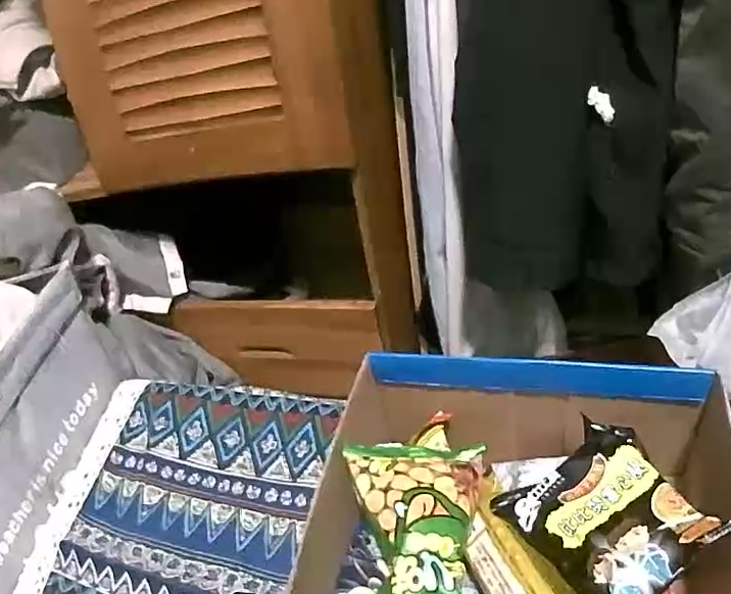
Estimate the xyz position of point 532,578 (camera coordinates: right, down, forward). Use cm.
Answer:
(7.9, 13.7, 27.6)

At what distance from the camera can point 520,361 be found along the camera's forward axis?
0.367 m

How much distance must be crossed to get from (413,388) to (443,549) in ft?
0.455

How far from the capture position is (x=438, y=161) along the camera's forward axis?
0.680 meters

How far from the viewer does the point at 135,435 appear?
1.733 feet

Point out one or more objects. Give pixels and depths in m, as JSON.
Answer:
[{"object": "open cardboard box", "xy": [725, 472], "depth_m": 0.290}, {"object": "black packet", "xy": [612, 524], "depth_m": 0.267}, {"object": "green packet", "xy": [428, 563], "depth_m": 0.272}]

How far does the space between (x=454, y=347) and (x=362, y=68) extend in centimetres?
36.9

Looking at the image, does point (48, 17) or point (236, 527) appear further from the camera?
point (48, 17)

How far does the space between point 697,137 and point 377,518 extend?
17.12 inches

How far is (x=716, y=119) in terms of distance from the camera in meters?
0.475

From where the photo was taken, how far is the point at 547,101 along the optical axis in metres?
0.552

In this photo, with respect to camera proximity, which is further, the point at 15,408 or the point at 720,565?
the point at 15,408

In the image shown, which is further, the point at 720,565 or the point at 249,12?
the point at 249,12

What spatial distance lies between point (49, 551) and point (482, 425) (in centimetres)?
36.7

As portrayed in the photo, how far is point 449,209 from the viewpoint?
0.698 metres

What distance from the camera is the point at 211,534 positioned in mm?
450

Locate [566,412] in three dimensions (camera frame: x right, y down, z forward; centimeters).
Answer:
(12.8, 7.3, 38.1)

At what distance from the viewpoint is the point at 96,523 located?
0.465 meters
